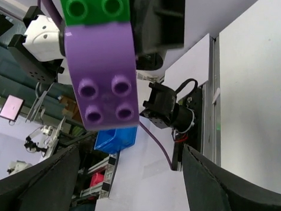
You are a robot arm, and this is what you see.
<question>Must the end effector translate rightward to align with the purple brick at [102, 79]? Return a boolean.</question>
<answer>False</answer>
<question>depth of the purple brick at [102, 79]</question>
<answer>11.5 cm</answer>
